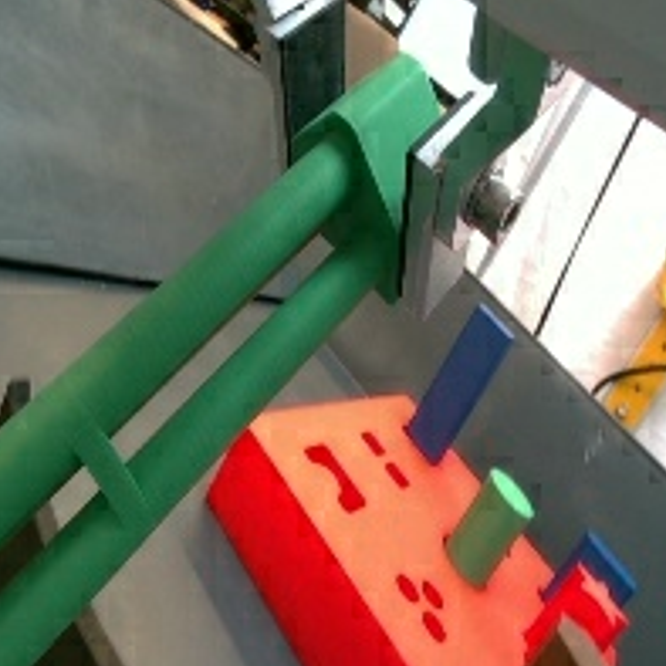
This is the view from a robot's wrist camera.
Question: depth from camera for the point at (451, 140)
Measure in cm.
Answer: I'd estimate 10.5 cm.

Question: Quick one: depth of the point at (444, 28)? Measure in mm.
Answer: Approximately 2060 mm.

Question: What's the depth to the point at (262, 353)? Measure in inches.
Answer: Looks like 4.4 in.

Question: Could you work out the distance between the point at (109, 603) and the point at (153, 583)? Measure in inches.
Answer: The distance is about 1.0 in.

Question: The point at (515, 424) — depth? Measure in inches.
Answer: Depth: 20.4 in.

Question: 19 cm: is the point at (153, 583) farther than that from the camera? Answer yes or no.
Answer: Yes

